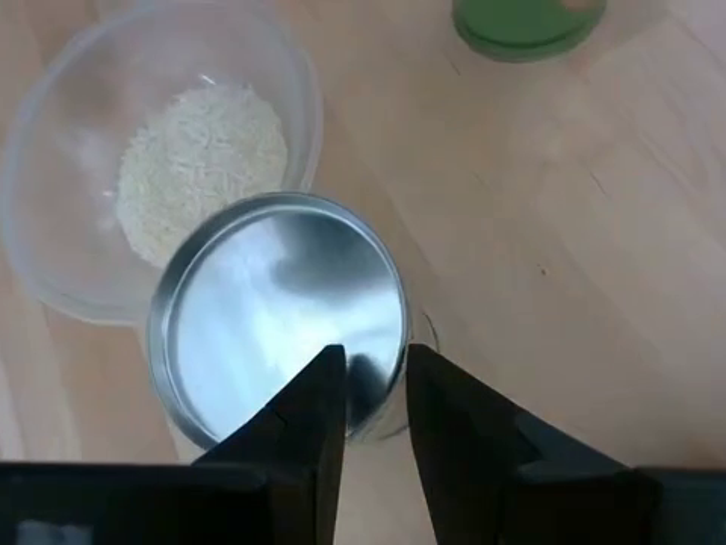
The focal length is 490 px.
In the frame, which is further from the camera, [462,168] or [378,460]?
[462,168]

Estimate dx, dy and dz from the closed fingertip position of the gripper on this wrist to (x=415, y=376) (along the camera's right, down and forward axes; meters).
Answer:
(0.008, 0.000, -0.015)

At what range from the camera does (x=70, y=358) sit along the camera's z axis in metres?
0.24

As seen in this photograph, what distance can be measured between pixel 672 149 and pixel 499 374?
0.369 ft

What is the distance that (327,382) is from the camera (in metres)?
0.08

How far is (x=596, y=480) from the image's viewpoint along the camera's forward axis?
0.141 feet

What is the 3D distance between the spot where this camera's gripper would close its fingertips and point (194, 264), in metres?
0.05

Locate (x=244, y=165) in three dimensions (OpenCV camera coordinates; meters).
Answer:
(-0.057, -0.050, 0.229)

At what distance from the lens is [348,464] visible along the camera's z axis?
0.651 feet

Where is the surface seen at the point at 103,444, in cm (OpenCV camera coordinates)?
(-12.5, 8.3, 22.5)

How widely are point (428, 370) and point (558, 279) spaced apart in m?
0.13

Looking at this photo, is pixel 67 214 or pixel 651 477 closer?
pixel 651 477

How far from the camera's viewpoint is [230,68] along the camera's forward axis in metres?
0.24

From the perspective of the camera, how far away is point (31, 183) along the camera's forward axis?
8.71 inches

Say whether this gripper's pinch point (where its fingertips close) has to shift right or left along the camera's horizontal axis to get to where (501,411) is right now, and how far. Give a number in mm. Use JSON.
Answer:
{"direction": "right", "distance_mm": 19}

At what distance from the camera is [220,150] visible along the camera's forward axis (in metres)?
0.23

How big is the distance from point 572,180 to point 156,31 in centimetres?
20.4

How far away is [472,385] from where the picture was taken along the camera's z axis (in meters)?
0.09

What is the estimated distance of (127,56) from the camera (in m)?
0.24

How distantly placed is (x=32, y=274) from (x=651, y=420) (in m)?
0.25

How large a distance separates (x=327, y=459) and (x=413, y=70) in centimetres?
21.4

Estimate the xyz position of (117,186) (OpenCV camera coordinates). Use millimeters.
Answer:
(-129, -45, 248)

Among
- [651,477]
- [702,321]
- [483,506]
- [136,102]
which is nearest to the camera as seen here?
[651,477]

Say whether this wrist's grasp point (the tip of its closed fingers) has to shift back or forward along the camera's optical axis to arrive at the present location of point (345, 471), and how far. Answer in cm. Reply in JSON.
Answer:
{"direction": "forward", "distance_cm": 8.8}

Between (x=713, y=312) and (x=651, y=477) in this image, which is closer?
(x=651, y=477)

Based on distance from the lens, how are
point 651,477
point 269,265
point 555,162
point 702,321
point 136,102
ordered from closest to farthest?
point 651,477, point 269,265, point 702,321, point 555,162, point 136,102

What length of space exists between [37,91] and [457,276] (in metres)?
0.22
